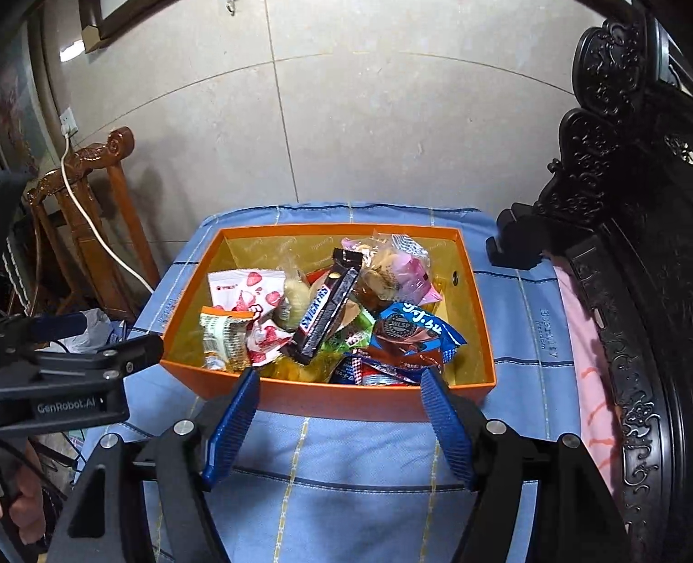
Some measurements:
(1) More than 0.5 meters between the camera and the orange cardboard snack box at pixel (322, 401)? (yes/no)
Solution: No
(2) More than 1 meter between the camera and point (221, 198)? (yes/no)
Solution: No
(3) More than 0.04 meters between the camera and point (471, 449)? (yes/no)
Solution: Yes
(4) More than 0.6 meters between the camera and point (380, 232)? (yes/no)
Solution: No
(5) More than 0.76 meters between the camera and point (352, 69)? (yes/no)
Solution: No
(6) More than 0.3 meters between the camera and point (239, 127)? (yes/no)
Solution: Yes
